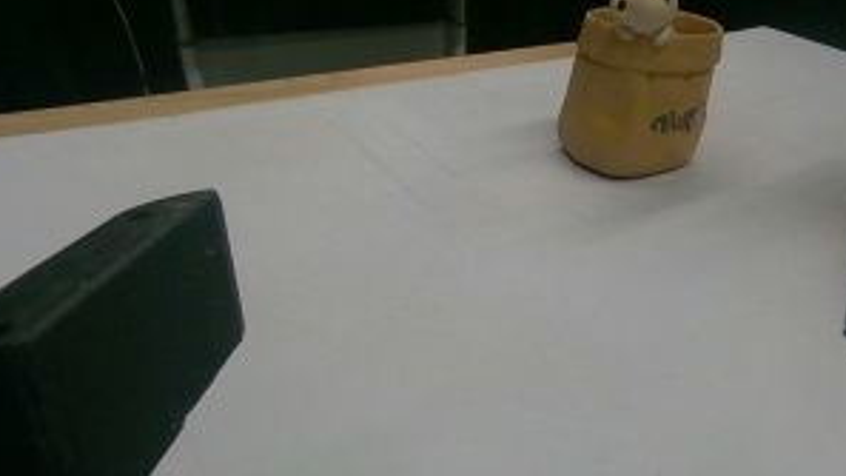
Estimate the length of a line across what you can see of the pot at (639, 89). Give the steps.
Real size ≈ 7.5 cm
Edges: (618, 179), (650, 37)
Size in pixels = sqrt((650 - 618)^2 + (179 - 37)^2) = 146 px
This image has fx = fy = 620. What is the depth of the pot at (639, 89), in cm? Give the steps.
Distance from the camera = focal length * real size / size in pixels = 620 * 7.5 / 146 = 31.8 cm
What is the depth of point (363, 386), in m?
0.201
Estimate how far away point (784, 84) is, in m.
0.524
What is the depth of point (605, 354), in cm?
22.3
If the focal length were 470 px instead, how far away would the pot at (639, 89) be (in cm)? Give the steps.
Distance from the camera = focal length * real size / size in pixels = 470 * 7.5 / 146 = 24.1 cm
